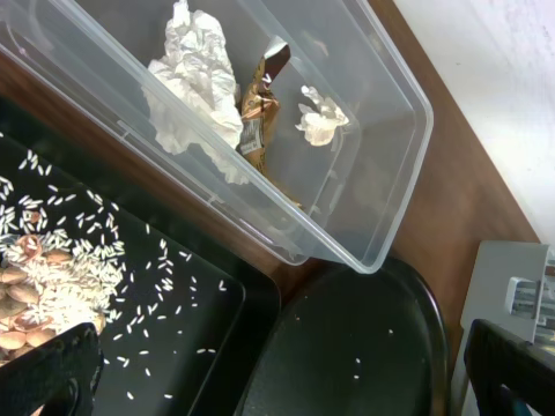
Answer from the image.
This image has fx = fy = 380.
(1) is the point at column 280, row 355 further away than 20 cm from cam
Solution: Yes
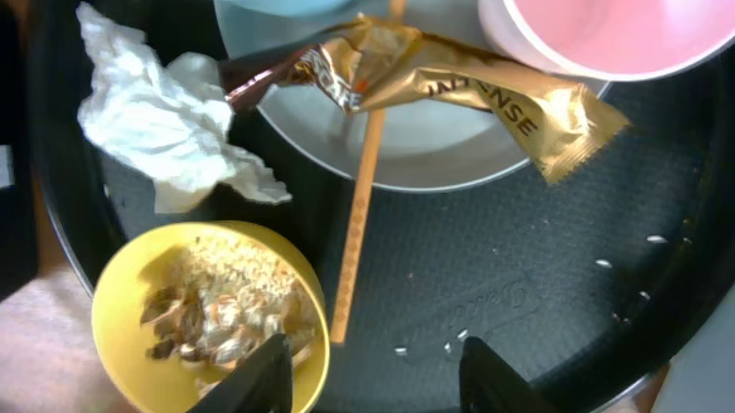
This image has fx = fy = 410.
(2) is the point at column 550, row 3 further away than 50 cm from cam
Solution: No
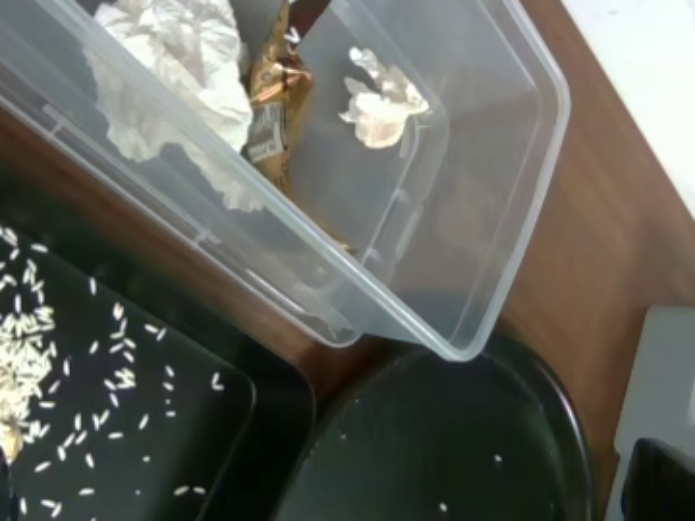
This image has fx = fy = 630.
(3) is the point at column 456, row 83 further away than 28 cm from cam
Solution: Yes
